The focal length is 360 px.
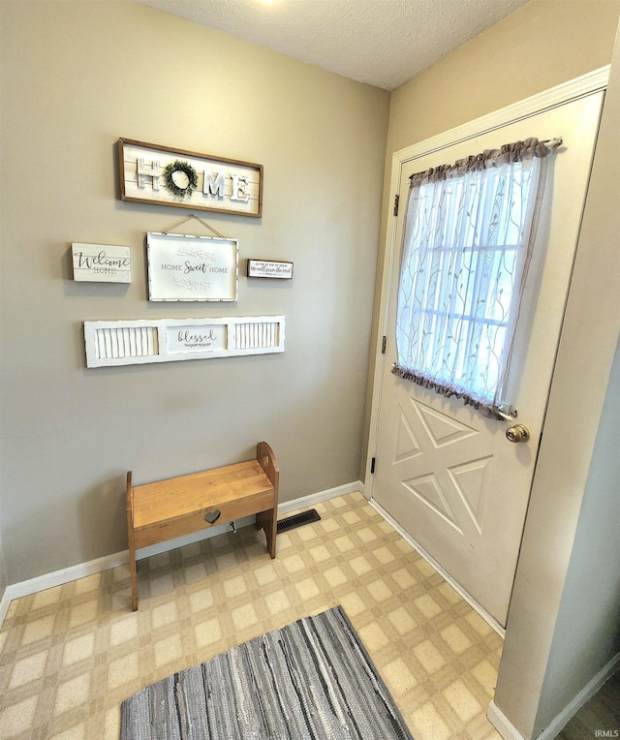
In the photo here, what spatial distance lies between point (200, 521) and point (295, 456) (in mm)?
726

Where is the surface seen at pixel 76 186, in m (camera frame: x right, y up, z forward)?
(-0.92, 0.72, 1.42)

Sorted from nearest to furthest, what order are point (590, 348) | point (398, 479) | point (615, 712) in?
1. point (590, 348)
2. point (615, 712)
3. point (398, 479)

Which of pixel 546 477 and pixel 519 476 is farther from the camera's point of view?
pixel 519 476

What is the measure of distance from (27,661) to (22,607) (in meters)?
0.29

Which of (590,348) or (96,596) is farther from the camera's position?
(96,596)

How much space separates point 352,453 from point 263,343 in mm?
1051

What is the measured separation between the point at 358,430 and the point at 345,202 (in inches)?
56.2

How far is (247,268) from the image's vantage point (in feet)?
5.92

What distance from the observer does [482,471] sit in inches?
64.6

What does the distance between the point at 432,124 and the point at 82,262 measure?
1730mm

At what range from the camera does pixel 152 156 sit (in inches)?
59.4

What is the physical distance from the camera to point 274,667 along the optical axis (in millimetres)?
1409

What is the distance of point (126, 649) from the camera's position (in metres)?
1.46

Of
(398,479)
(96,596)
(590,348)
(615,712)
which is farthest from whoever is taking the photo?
(398,479)

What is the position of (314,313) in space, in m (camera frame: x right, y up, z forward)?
(0.03, 0.33, 2.08)

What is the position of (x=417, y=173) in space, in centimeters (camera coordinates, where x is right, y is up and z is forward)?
(54, 99, 182)

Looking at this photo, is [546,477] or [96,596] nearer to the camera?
[546,477]

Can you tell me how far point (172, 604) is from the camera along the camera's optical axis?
1.66 m

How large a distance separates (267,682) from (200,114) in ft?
7.65

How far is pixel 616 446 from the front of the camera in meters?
1.01

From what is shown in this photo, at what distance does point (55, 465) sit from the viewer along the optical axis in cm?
161

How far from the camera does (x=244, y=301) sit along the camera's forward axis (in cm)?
185
